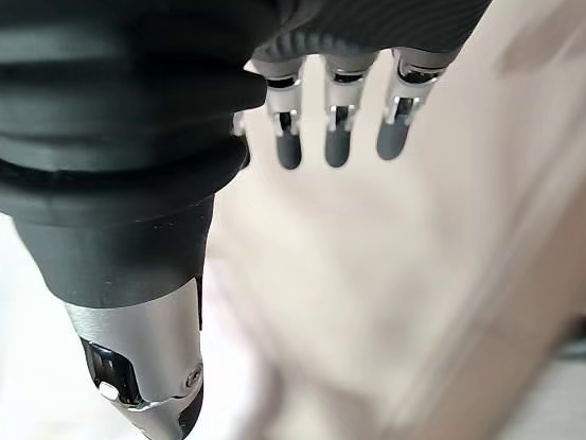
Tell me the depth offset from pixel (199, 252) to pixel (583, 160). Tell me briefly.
Depth difference is 11.2in.
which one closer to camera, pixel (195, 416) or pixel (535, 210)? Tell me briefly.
It looks like pixel (195, 416) is nearer.
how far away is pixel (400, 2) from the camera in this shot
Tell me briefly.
Its depth is about 2.9in.
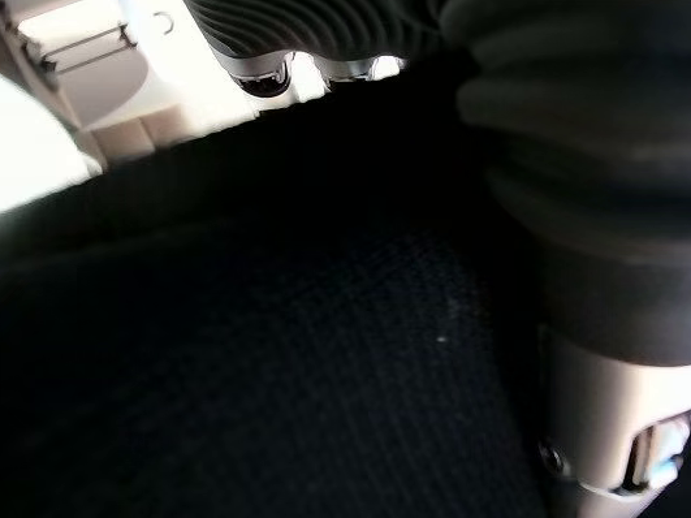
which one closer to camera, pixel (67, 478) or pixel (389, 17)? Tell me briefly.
It looks like pixel (67, 478) is nearer.
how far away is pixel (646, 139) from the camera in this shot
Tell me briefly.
Its depth is about 2.0in.
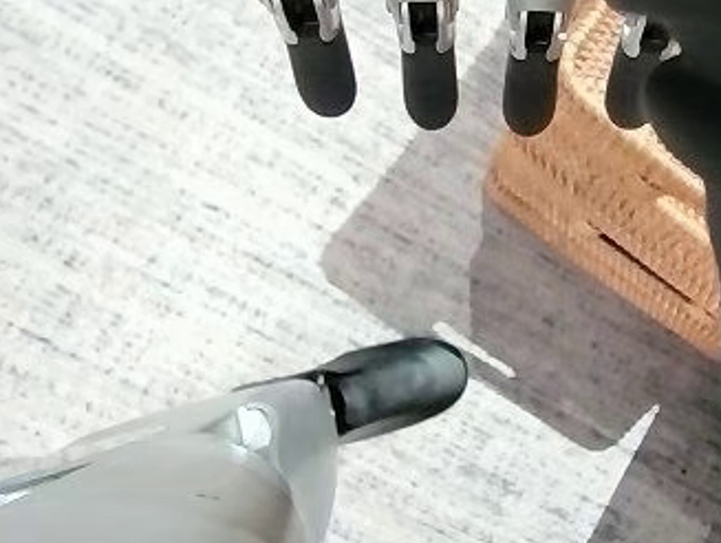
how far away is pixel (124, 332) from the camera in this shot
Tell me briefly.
Its depth is about 22.0in.
